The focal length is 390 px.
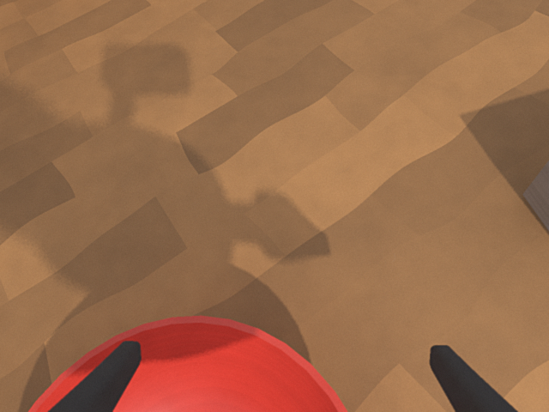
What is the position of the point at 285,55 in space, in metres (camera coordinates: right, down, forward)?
(0.009, -0.124, 0.324)

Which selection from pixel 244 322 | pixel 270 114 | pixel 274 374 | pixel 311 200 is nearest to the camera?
pixel 274 374

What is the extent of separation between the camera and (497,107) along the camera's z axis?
0.881 feet

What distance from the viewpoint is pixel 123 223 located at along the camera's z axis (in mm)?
262

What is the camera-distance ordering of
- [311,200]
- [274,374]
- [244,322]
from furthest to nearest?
[311,200] > [244,322] > [274,374]

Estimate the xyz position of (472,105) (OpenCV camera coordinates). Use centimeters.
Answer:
(13.7, -7.0, 27.3)

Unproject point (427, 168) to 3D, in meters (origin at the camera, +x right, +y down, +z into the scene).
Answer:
(0.098, -0.024, 0.252)

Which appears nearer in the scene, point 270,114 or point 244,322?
point 244,322

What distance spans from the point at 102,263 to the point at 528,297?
0.245 meters

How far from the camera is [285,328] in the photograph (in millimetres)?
214

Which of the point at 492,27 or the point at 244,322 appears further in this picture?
the point at 492,27

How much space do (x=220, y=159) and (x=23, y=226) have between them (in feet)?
0.470

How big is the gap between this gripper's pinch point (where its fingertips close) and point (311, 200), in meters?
0.134

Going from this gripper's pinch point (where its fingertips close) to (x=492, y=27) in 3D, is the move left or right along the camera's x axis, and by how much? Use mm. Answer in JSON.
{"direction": "right", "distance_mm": 167}

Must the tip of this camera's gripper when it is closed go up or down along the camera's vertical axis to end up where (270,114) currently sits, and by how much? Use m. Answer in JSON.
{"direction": "up", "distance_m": 0.117}

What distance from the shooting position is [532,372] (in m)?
0.188

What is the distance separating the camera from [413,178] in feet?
0.820

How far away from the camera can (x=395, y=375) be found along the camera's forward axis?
195mm

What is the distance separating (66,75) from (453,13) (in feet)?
1.096

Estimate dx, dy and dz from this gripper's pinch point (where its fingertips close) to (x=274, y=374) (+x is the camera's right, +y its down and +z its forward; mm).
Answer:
(-3, 26, 46)

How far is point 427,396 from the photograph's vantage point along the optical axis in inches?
7.42

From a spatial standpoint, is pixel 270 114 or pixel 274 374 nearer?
pixel 274 374

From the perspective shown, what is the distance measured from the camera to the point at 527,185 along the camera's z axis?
0.776ft

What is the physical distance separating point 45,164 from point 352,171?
22.8 centimetres

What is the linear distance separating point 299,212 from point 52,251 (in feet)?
0.536

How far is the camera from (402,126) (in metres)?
0.271

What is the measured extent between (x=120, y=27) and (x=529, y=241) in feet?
1.244
